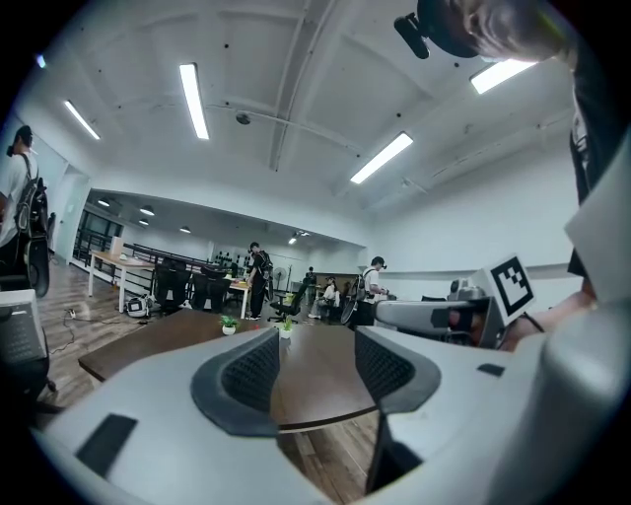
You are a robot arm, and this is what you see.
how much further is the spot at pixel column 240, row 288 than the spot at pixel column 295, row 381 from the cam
2.06 meters

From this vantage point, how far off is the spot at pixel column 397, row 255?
3.02 meters

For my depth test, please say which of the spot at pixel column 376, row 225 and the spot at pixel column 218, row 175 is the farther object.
the spot at pixel column 376, row 225

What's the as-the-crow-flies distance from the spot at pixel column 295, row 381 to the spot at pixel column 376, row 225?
3.98 meters

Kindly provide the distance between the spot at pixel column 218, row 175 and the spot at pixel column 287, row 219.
1.93 meters

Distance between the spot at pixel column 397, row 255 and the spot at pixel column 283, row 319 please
2.82 meters

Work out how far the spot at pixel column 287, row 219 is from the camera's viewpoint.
3.24 meters

